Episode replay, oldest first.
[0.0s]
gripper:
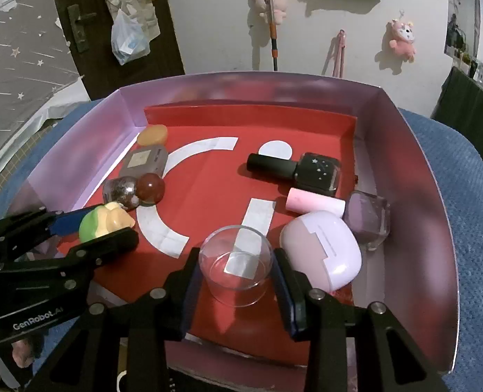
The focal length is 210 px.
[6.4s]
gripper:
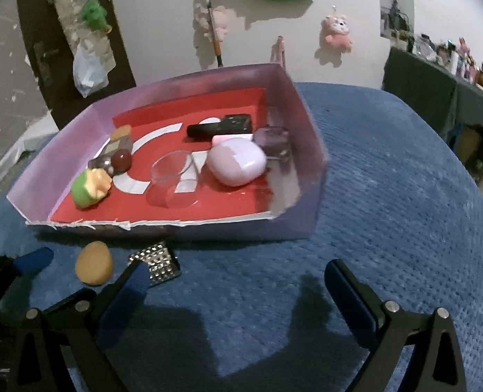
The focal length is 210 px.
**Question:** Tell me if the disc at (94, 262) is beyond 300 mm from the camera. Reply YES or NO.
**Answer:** NO.

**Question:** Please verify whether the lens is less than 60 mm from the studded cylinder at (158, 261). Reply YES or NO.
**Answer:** NO.

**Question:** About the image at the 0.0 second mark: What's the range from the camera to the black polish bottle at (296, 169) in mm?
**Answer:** 159

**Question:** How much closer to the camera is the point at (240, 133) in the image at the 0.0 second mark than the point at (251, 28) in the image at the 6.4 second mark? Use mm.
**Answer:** 792

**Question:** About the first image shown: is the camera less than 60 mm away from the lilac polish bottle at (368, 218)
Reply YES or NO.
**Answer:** NO.

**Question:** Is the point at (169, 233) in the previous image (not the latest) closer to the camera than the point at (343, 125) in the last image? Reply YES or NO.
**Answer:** YES.

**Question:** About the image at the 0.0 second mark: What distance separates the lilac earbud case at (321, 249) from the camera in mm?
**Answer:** 110

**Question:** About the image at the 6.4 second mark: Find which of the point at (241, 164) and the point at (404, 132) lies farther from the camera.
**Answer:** point at (404, 132)

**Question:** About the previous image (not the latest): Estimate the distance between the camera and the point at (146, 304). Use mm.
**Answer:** 67

